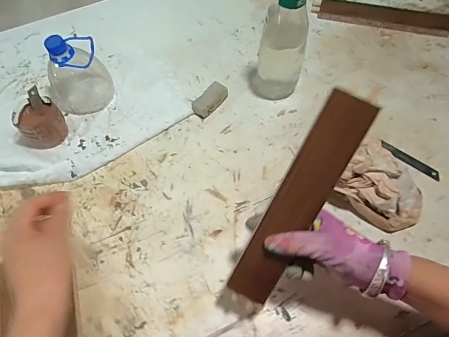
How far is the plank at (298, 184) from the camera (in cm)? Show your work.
Edge pixels: (357, 97), (243, 296)
True size ≈ 24.8 cm
Size in pixels = sqrt((357 - 243)^2 + (296 - 97)^2) = 229 px
Focal length ≈ 340 px
Depth = focal length * true size / size in pixels = 340 * 24.8 / 229 = 36.8 cm
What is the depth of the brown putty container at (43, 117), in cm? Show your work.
Edge pixels: (22, 106), (62, 142)
True size ≈ 9.1 cm
Size in pixels = sqrt((62 - 22)^2 + (142 - 106)^2) = 54 px
Depth = focal length * true size / size in pixels = 340 * 9.1 / 54 = 57.3 cm
